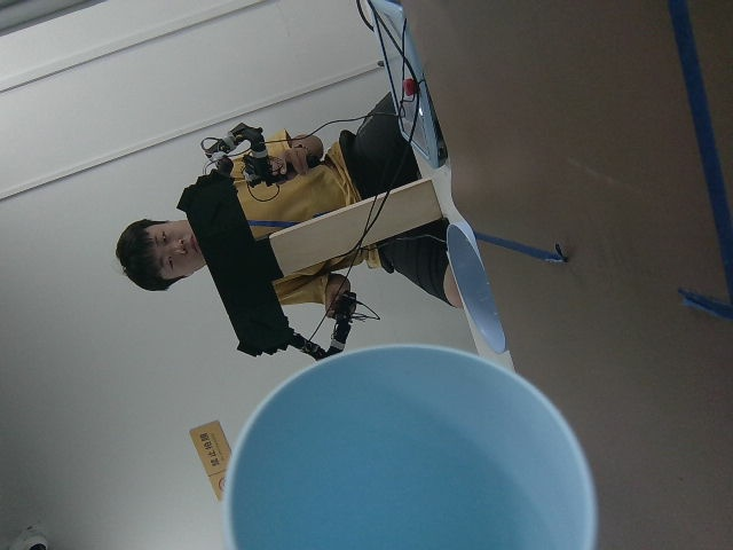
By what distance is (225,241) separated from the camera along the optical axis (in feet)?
3.911

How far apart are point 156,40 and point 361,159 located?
1373 millimetres

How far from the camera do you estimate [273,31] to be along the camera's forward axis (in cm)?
235.7

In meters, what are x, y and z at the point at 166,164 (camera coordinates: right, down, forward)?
(-0.898, -0.509, 2.387)

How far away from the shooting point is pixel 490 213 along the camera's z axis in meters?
0.541

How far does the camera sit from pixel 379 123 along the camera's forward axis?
141.6cm

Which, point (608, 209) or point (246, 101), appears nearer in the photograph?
point (608, 209)

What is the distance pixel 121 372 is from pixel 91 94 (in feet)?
4.123

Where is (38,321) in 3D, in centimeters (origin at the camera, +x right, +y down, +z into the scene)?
(-150.0, 19.8, 242.5)

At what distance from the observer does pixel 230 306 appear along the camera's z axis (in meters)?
1.221

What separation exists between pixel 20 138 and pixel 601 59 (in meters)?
2.647

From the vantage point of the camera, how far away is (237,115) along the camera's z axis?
238.8 cm

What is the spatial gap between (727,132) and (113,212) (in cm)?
253.7

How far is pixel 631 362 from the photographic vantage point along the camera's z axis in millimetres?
366

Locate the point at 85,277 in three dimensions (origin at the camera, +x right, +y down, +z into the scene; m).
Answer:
(-1.279, 0.000, 2.415)

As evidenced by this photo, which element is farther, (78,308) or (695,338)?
(78,308)

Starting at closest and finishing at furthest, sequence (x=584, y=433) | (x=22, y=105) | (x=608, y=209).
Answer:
(x=608, y=209)
(x=584, y=433)
(x=22, y=105)

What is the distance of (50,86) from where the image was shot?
228.8 centimetres

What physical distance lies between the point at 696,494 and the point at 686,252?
17.7cm

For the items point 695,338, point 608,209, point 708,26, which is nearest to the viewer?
point 708,26

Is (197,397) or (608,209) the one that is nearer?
(608,209)

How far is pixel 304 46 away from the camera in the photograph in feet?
7.806

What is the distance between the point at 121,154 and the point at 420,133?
179.9 cm
